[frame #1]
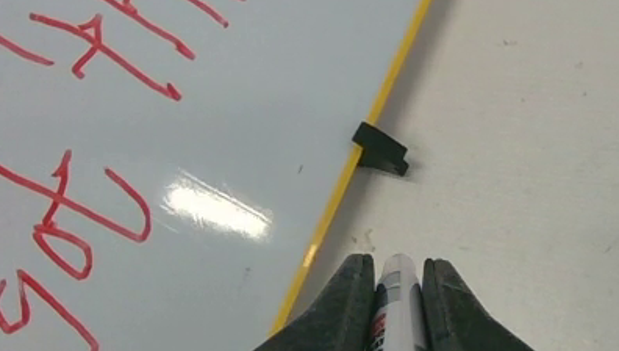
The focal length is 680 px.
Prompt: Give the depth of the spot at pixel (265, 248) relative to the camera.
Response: Roughly 14.8 in from the viewpoint.

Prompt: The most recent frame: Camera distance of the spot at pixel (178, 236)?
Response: Around 14.7 in.

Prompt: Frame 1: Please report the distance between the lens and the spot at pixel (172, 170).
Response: The spot at pixel (172, 170) sits about 14.9 in away.

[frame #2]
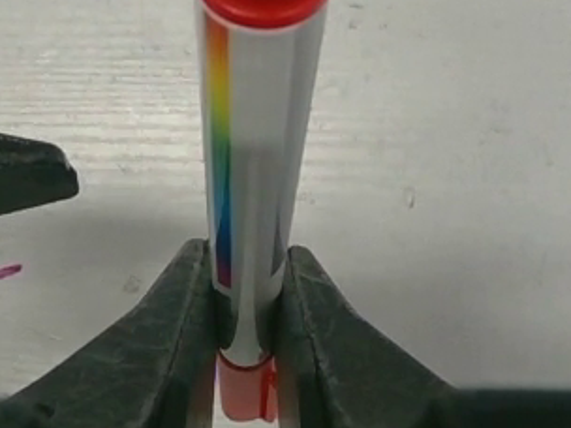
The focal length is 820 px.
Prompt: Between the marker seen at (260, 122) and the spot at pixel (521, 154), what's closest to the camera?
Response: The marker seen at (260, 122) is in front.

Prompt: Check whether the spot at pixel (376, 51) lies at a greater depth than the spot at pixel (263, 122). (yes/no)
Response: yes

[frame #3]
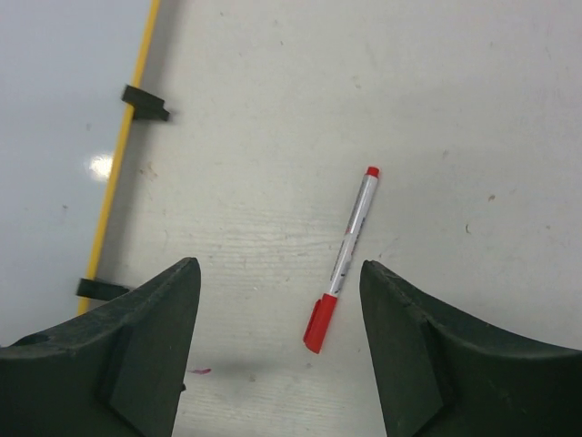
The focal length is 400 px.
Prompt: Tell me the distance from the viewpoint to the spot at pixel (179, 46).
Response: Its depth is about 13.6 in.

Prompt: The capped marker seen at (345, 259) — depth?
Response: 11.6 in or so.

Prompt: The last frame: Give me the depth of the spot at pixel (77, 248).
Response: Somewhere near 11.4 in.

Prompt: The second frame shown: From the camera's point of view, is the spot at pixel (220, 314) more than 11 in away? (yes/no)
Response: no

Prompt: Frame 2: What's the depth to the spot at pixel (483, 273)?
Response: Estimated at 8.9 in.

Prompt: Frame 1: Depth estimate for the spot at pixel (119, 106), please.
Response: Roughly 15.1 in.

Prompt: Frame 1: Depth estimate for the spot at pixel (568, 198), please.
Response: I'd estimate 14.0 in.

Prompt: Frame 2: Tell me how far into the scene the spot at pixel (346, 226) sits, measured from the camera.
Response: Estimated at 9.0 in.

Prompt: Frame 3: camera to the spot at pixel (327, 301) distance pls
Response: Approximately 11.3 in.

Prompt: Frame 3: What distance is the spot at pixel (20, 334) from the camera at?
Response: Somewhere near 10.8 in.

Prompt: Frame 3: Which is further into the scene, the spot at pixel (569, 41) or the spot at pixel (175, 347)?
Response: The spot at pixel (569, 41) is further.

